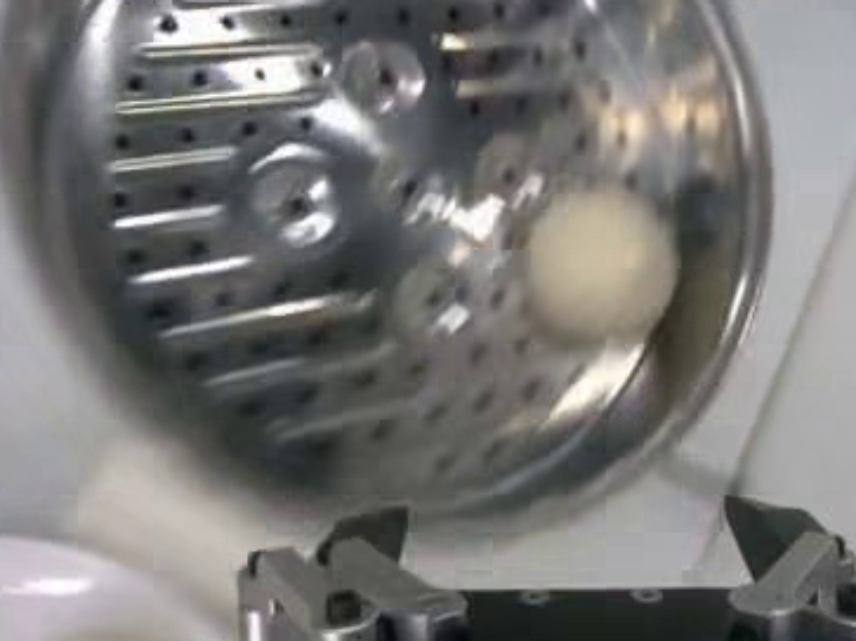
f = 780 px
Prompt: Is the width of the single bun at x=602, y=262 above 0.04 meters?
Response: yep

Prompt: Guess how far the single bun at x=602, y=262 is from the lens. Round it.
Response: 34 centimeters

